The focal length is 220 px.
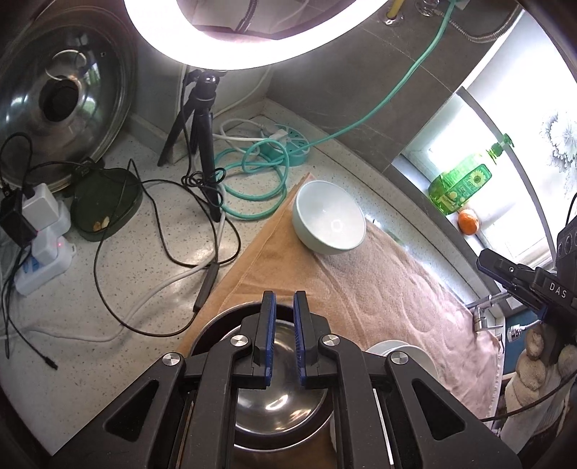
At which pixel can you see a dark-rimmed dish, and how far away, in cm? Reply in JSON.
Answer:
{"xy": [212, 325], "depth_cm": 16.6}

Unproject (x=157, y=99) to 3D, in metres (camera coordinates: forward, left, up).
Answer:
(0.268, 0.211, 0.234)

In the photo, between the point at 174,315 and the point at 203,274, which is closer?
the point at 174,315

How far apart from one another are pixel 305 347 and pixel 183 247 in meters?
0.262

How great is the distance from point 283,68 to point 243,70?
138 millimetres

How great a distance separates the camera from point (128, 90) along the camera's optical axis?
256 mm

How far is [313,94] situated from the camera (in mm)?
433

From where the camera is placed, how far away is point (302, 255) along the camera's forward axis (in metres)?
0.310

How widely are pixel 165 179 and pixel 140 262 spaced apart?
0.493 ft

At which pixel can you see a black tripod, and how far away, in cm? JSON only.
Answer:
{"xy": [202, 144], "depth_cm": 24.2}

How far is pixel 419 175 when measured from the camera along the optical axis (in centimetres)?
51.5

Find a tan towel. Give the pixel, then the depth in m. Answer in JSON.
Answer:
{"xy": [378, 289], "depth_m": 0.333}

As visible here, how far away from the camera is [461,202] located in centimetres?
41.8

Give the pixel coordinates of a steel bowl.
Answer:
(281, 393)

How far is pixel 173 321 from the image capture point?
23.8 centimetres

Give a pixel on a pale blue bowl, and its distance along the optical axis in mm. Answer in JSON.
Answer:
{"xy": [328, 220], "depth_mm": 320}

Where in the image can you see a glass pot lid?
(61, 97)

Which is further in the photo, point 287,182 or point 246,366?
point 287,182

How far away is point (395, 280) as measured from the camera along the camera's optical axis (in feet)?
1.168

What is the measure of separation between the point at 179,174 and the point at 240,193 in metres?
0.113

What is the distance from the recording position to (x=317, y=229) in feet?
1.009

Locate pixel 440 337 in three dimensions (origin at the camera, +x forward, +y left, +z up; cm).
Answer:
(33.3, -31.3, -19.7)

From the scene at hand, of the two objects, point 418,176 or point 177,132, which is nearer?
point 177,132
